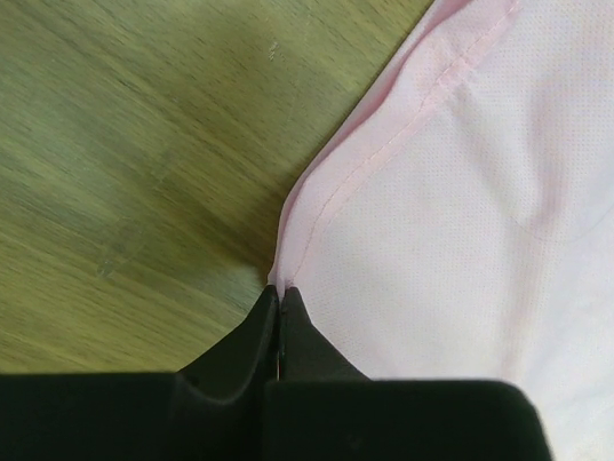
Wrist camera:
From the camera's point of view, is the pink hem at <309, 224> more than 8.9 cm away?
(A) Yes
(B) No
A

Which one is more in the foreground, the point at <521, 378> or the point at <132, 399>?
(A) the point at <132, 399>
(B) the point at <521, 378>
A

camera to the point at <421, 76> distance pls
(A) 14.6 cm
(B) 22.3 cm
A

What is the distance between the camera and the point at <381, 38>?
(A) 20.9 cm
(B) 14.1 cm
B

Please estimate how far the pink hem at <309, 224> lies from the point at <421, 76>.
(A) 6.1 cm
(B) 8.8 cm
A

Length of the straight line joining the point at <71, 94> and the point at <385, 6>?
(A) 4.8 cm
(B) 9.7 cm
B

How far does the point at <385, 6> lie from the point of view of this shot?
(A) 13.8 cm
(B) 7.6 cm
A

